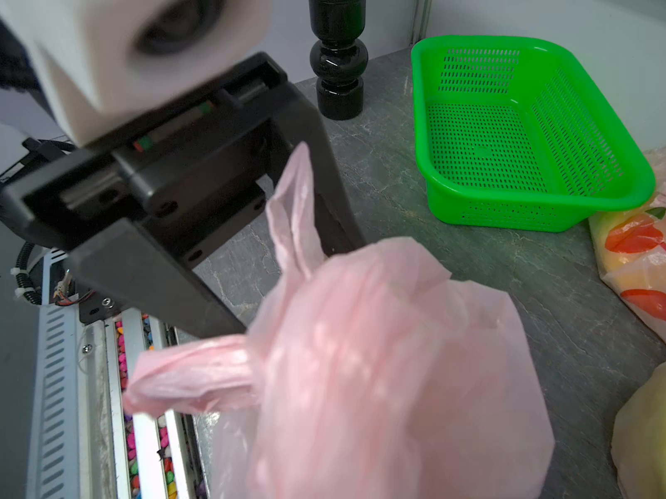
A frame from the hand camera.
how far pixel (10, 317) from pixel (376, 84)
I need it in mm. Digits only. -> 689
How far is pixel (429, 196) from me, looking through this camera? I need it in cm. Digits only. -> 38.3
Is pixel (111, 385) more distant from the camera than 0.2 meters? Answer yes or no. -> yes
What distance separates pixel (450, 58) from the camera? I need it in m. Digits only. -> 0.506
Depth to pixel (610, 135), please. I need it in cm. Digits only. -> 34.7
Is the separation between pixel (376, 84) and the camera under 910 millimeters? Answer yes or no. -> yes
